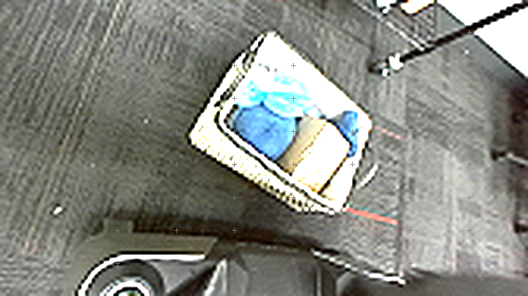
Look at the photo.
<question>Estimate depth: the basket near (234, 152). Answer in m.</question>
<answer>0.629 m</answer>
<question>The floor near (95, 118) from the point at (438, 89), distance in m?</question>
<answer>1.368 m</answer>
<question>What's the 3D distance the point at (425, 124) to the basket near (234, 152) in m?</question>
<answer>0.966 m</answer>
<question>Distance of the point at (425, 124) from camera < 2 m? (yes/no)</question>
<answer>yes</answer>
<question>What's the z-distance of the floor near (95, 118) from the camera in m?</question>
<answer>0.608 m</answer>
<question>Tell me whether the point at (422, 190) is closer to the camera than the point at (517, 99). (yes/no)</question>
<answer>yes</answer>
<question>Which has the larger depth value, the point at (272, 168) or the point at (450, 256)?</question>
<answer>the point at (450, 256)</answer>
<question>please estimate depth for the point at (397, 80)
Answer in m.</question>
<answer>1.147 m</answer>
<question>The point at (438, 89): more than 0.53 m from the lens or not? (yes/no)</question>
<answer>yes</answer>
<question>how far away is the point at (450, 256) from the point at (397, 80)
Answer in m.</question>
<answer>0.767 m</answer>
